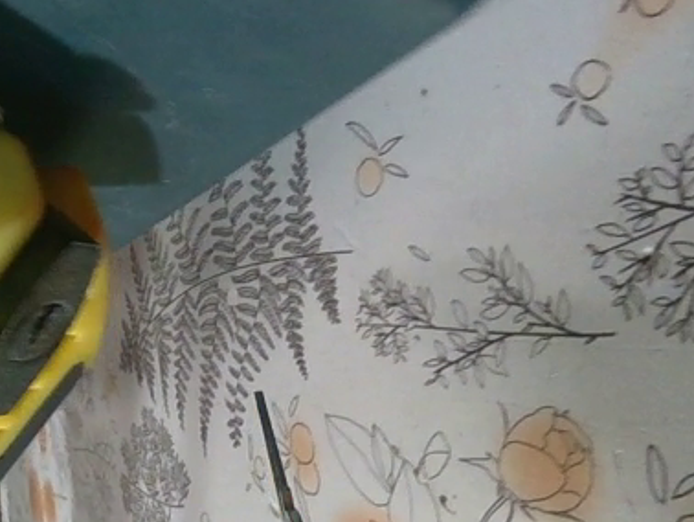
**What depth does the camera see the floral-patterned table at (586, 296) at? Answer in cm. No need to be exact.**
11cm

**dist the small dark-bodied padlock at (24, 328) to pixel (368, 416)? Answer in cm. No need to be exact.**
7cm

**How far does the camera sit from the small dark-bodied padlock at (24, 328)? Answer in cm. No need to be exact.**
10cm

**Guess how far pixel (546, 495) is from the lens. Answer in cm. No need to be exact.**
11cm

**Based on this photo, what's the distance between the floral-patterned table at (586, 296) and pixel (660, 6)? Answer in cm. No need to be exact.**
4cm

